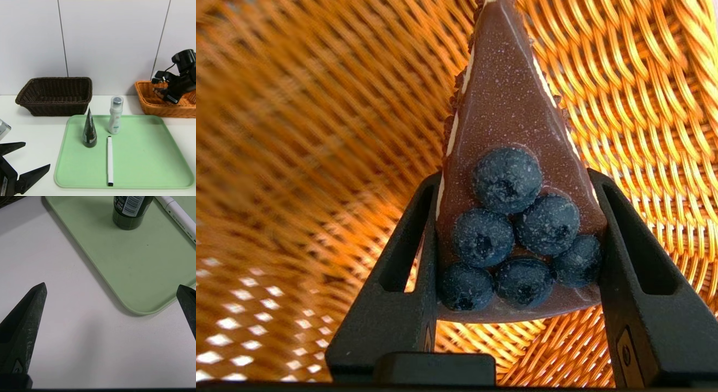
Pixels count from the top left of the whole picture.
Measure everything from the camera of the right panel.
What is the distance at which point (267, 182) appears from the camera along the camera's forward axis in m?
0.130

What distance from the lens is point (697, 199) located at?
0.168 meters

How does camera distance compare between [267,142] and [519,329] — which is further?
[519,329]

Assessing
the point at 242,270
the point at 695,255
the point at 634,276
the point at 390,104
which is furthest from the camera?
the point at 695,255

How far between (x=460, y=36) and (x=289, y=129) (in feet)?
0.253

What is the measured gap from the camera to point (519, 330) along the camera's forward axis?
0.210 metres

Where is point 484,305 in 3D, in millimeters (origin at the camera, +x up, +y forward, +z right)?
(-29, 94, 7)

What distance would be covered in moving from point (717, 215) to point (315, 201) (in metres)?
0.189

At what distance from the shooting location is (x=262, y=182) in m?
0.129

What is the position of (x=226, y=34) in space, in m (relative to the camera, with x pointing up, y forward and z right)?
(0.050, 0.114, -0.071)

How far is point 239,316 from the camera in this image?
0.105 metres

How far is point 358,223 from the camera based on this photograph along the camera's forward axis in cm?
14.9

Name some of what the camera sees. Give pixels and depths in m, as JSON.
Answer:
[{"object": "cake slice", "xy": [512, 217], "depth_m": 0.090}]

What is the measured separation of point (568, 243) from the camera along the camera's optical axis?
0.282 feet

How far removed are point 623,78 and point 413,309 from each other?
4.79 inches

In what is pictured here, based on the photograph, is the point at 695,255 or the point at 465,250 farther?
the point at 695,255

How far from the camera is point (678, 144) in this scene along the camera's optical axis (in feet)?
0.484

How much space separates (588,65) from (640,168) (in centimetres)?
6.3
